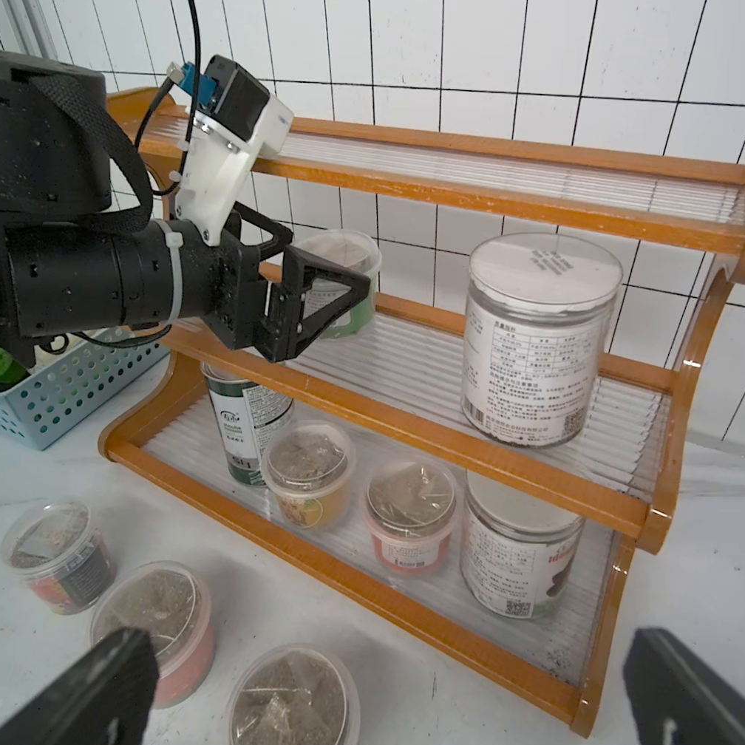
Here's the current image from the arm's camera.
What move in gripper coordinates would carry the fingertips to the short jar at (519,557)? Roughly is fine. Right: 9 cm / down: 16 cm / forward: 18 cm.
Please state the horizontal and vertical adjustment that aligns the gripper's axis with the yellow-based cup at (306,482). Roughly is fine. Left: 7 cm / down: 17 cm.
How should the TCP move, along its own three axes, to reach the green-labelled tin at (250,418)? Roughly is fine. Left: 13 cm / down: 14 cm / forward: 31 cm.
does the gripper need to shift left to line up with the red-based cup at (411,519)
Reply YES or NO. NO.
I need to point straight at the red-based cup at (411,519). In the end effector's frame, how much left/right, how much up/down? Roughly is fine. Right: 1 cm / down: 17 cm.
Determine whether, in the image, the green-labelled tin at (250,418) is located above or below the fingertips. Above.
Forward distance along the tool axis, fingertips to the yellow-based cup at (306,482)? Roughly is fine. 26 cm.
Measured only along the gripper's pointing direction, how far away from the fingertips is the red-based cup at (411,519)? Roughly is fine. 22 cm.
